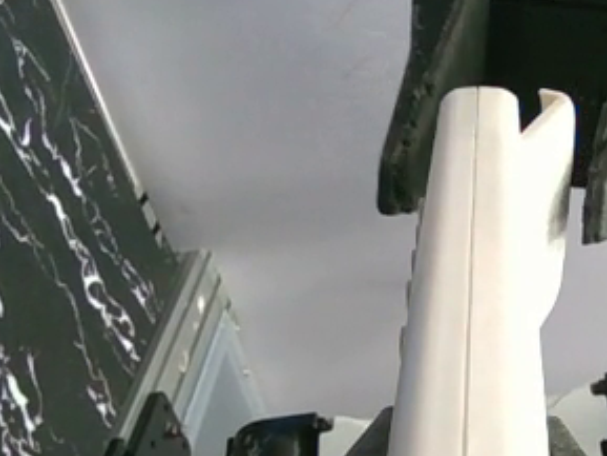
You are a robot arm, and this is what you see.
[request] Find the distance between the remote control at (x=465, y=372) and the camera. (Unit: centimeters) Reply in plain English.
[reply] The remote control at (x=465, y=372) appears at a camera distance of 9.4 cm.
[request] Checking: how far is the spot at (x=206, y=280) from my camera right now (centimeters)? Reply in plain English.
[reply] From the viewpoint of this photo, the spot at (x=206, y=280) is 87.0 cm away.
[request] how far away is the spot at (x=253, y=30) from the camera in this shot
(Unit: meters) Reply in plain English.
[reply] From the lens, the spot at (x=253, y=30) is about 0.762 m away.
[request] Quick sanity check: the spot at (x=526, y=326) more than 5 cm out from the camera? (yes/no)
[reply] yes
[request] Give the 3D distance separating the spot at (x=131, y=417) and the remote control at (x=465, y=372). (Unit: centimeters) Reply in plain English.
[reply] Straight-line distance, the spot at (x=131, y=417) to the remote control at (x=465, y=372): 62.3 cm.
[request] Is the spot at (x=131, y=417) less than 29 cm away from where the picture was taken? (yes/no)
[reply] no
